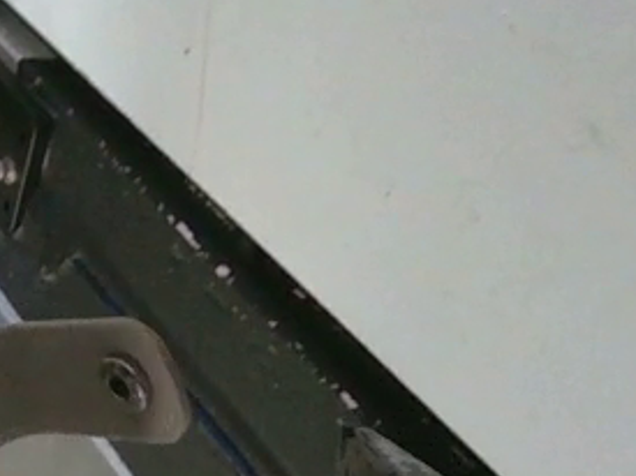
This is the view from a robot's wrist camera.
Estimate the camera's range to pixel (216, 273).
about 39.2cm
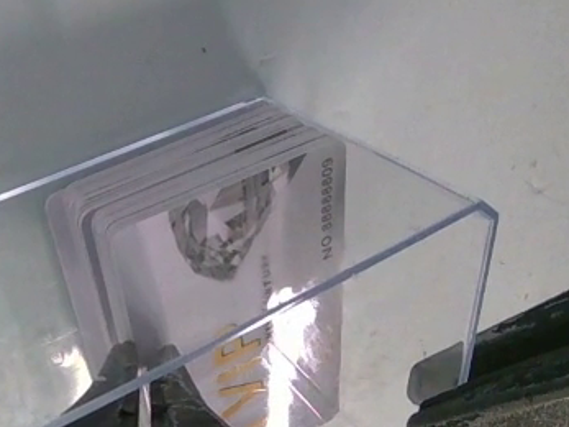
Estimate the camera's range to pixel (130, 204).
about 13.3cm
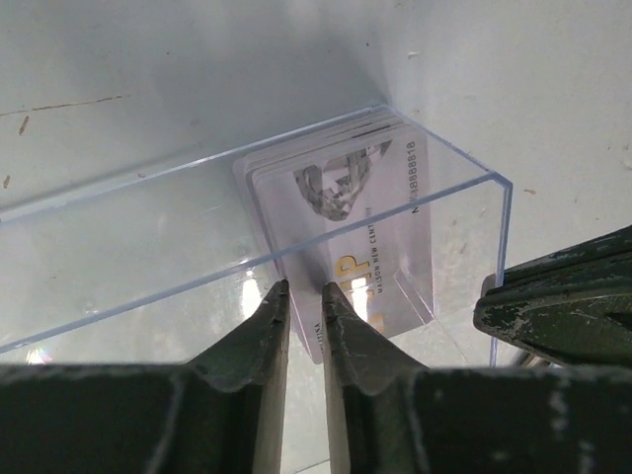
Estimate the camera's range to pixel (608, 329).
about 9.9cm
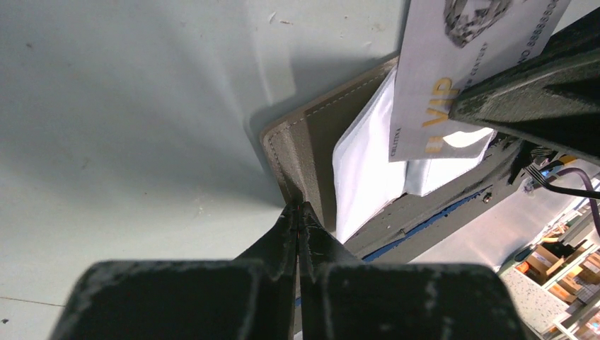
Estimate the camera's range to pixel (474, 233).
about 37.0cm
